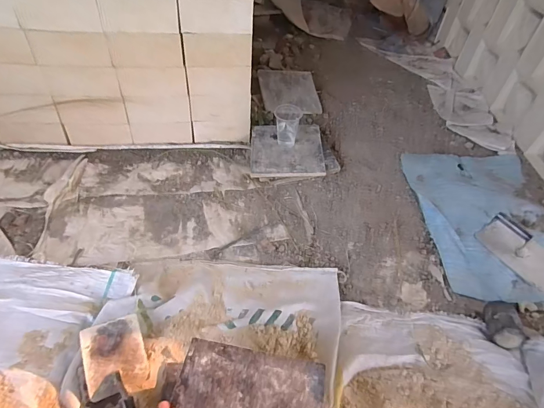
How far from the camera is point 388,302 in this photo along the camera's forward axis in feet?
2.789

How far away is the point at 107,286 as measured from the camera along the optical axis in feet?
2.623

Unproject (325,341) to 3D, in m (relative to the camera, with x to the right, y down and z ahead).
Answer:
(0.118, 0.304, 0.763)

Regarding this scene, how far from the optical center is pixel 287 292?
838 mm

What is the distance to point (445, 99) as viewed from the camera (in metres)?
1.486

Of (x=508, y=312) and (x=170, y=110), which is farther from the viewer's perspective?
(x=170, y=110)

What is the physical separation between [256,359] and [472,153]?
1.068 meters

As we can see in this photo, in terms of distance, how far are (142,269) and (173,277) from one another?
0.080 meters

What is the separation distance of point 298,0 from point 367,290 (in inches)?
69.51

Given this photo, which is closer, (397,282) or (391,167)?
(397,282)

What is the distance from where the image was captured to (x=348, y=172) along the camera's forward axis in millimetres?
1159

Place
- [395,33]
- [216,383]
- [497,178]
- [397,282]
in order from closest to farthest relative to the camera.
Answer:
[216,383] → [397,282] → [497,178] → [395,33]

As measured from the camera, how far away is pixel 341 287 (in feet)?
2.835

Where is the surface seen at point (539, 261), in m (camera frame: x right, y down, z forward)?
(0.733, 0.156, 0.947)

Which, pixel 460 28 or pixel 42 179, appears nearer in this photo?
pixel 42 179

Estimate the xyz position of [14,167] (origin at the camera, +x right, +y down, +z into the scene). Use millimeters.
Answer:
(-788, -111, 1060)

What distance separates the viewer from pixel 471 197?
3.583 feet

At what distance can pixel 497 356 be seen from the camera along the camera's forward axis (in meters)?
0.780

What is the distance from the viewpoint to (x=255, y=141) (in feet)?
3.876

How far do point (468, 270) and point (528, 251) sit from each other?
19.4 centimetres

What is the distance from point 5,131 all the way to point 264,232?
87.0 centimetres

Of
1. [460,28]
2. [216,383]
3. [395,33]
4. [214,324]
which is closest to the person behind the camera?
[216,383]

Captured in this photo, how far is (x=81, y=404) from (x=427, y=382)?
2.234 ft
